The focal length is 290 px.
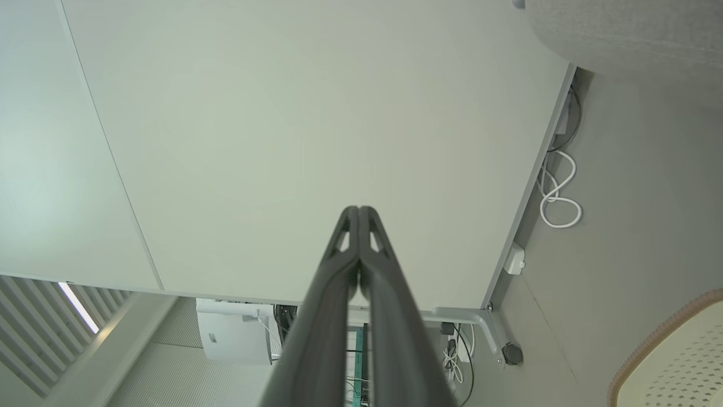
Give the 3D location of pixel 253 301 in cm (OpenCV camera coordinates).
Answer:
(-38.8, 35.2, 102.0)

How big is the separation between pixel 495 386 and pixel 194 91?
4.400ft

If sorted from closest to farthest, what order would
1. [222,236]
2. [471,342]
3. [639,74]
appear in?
[639,74] < [222,236] < [471,342]

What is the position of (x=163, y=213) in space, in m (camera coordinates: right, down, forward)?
(-0.591, 0.030, 0.837)

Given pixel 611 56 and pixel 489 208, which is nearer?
pixel 611 56

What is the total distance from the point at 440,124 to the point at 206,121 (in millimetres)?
574

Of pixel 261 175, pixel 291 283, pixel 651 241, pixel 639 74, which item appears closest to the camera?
pixel 639 74

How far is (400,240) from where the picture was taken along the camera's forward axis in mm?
868

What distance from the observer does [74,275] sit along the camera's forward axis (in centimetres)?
99.2

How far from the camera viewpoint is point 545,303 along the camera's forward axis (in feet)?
2.54

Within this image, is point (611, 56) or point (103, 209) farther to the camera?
point (103, 209)

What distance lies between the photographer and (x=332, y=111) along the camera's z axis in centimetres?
67.8

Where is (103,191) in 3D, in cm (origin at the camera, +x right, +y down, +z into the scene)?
(-75.4, -3.4, 80.6)

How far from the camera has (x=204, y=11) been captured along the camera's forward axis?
574 millimetres

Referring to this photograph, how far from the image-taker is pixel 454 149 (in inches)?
28.32

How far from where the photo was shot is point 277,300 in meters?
1.00

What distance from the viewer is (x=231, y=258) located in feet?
3.04

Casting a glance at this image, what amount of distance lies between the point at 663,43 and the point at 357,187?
0.65m

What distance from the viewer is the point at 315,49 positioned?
611mm

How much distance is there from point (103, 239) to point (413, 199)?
1.00 metres

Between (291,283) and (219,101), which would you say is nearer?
(219,101)

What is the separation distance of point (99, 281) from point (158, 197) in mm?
506

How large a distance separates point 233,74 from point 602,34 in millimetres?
664
